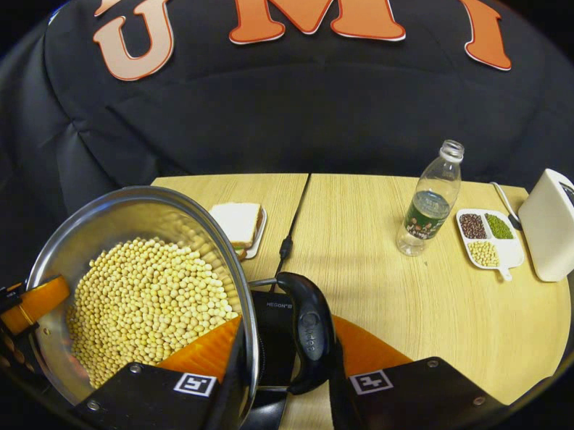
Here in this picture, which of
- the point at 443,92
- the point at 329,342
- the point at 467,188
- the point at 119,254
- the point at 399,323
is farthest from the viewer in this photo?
the point at 467,188

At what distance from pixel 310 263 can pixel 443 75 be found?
523 millimetres

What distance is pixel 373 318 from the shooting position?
0.27 meters

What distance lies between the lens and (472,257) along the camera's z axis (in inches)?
11.62

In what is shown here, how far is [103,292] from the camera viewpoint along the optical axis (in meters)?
0.16

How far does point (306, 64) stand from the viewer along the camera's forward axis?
378 millimetres

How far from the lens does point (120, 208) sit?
0.17 metres

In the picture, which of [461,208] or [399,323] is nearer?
[399,323]

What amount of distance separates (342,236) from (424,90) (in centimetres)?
40.4

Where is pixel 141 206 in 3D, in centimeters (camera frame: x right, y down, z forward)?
(-12.5, -0.8, 17.1)

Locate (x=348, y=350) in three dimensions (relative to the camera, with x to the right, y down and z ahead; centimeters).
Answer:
(2.9, 7.2, 8.9)

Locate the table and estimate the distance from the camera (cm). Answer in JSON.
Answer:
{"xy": [430, 313], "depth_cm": 25.9}

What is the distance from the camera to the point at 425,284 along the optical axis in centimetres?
29.4

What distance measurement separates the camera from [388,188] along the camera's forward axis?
451mm

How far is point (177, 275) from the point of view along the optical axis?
17.6 centimetres

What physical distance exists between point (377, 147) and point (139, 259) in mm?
541

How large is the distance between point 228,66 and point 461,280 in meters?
0.64

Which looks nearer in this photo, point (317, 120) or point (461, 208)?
point (461, 208)
